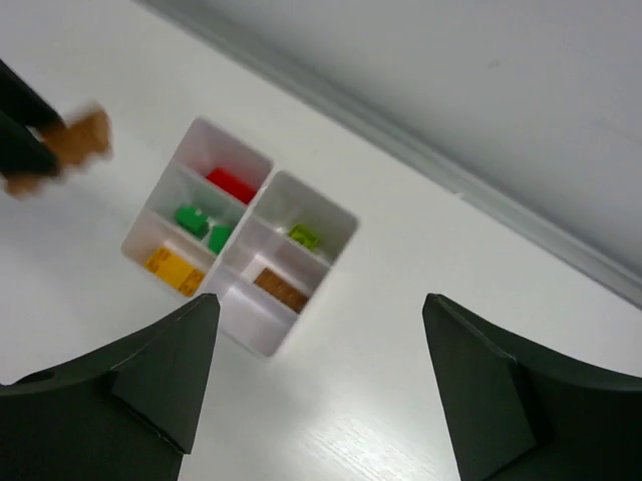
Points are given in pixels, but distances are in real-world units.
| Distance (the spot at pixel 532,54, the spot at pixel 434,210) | 20.8 cm |
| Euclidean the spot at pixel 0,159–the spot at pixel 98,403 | 18.2 cm |
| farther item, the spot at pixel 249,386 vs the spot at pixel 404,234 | The spot at pixel 404,234 |
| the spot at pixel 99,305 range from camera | 43.3 cm |
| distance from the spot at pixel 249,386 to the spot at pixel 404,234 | 26.1 cm |
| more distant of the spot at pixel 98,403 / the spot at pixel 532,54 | The spot at pixel 532,54 |
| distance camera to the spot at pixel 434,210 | 52.6 cm |
